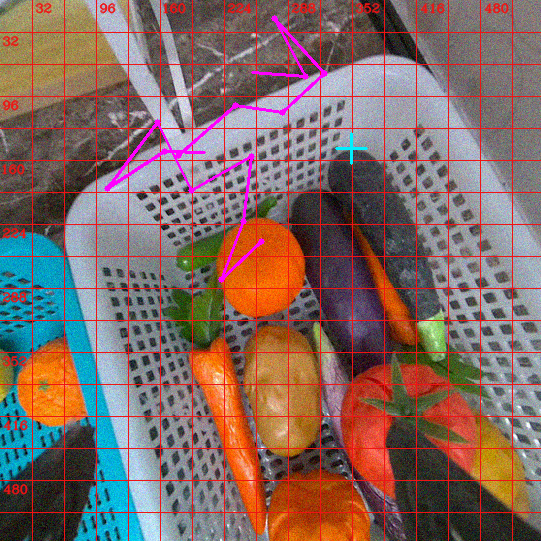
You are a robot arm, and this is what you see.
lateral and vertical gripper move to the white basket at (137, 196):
72 millimeters left, 33 millimeters up
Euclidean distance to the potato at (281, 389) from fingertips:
128 millimeters
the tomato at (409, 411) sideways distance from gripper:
100 millimeters right
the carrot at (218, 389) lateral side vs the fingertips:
Left
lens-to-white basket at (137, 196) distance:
218 millimeters
